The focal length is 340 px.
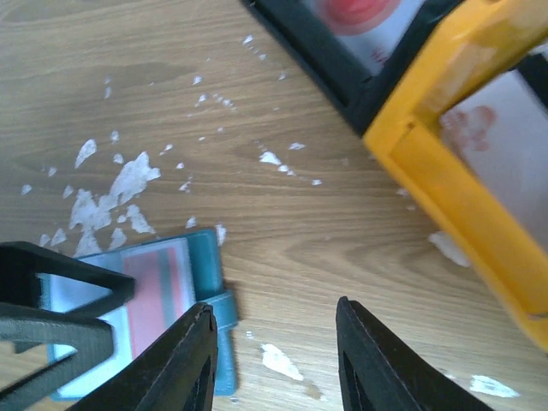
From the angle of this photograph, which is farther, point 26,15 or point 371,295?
point 26,15

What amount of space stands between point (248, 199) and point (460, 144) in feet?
0.41

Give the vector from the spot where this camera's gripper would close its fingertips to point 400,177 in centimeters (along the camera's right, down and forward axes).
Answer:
(5.8, -4.7, 6.0)

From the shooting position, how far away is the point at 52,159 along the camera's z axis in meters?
0.28

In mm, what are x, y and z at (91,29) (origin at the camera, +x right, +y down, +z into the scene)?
(-157, -151, 283)

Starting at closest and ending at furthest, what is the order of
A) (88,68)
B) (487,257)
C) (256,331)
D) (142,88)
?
(487,257) → (256,331) → (142,88) → (88,68)

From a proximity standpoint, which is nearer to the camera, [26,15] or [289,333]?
[289,333]

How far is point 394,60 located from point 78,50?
27.7 cm

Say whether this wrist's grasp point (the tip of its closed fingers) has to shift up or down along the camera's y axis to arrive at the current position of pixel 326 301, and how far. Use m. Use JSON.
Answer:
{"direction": "down", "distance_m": 0.022}

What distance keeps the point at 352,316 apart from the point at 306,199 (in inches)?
4.90

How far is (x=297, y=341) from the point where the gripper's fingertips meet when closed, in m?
0.11

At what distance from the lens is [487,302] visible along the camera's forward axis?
16.7 centimetres

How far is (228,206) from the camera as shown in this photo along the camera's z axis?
22.2cm

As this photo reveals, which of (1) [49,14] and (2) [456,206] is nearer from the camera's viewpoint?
(2) [456,206]

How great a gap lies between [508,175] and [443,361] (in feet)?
0.32

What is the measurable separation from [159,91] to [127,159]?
0.189ft

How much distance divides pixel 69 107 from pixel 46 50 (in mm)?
67

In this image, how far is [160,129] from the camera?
247mm

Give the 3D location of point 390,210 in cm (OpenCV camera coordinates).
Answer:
(6.5, 0.2, 18.7)

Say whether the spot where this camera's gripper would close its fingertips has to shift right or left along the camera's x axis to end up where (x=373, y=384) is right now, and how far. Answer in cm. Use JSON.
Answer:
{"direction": "right", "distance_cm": 2.1}

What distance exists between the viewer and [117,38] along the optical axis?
0.27m

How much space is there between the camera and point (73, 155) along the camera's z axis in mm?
276

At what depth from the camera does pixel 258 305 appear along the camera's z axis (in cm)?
20.9

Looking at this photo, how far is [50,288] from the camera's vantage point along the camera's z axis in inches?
9.76

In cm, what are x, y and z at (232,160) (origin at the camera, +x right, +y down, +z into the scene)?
(-2.9, -3.1, 22.4)

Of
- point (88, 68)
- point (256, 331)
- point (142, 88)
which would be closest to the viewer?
point (256, 331)

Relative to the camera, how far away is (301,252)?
0.20 meters
